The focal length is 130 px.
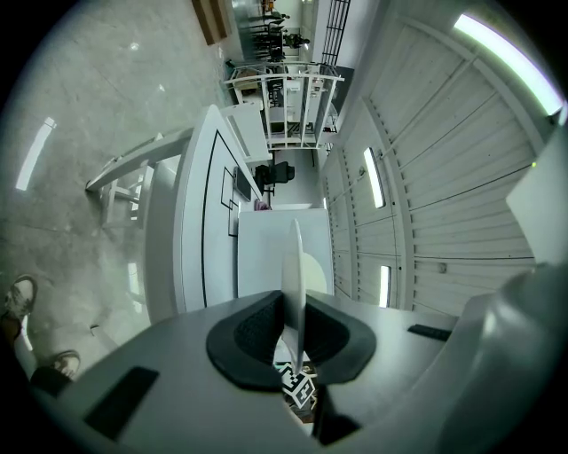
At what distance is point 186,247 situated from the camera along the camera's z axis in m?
0.168

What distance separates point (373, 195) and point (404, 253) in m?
1.521

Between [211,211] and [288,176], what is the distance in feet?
9.447

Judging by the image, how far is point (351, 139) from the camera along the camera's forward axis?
3183 mm

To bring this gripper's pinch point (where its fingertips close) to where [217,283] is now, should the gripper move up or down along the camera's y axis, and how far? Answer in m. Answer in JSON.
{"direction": "down", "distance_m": 0.061}

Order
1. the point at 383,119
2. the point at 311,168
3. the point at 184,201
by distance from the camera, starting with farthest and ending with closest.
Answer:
1. the point at 311,168
2. the point at 383,119
3. the point at 184,201

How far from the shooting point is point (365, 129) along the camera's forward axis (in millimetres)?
2473

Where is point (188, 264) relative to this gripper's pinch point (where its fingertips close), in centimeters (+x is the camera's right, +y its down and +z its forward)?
(-14.3, 0.4, 5.7)

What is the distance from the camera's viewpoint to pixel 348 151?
138.12 inches

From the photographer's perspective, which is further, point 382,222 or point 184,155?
point 382,222

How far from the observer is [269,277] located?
320mm

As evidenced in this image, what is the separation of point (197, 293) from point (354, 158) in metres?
4.234

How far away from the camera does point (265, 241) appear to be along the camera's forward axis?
334mm

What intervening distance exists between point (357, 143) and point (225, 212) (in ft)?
13.205

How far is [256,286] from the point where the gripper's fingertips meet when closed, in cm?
24.0

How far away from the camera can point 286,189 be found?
4.513 meters

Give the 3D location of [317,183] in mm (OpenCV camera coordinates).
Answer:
(1244, -1483, 4511)

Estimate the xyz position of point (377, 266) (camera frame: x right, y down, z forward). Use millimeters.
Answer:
(2117, 917, 2533)

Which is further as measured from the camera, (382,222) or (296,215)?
(382,222)

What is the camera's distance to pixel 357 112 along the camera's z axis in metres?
2.457

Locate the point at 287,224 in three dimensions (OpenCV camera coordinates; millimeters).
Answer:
(13, -1, 340)

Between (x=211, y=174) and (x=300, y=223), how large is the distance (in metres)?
0.233

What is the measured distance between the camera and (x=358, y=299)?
10.689ft

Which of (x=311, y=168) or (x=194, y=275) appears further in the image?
(x=311, y=168)

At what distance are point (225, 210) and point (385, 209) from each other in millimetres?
2968

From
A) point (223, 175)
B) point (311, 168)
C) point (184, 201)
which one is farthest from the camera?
point (311, 168)

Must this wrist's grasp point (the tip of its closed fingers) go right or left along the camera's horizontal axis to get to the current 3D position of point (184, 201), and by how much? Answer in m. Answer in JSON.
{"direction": "left", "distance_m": 0.149}
